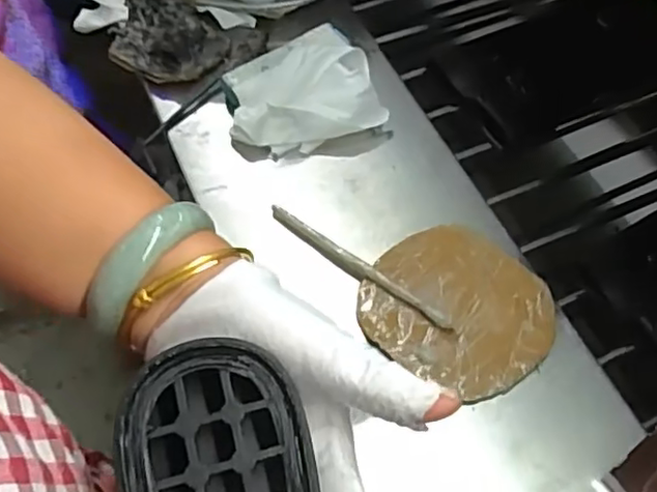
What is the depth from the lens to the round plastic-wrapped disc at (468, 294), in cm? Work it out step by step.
Opposite edges: (379, 257), (540, 366)
Real size across the line of sight ≈ 16.1 cm
Apparent size = √((540 - 379)² + (366 - 257)²) = 194 px
Focal length ≈ 650 px
Distance = focal length × real size / apparent size = 650 × 16.1 / 194 = 53.9 cm
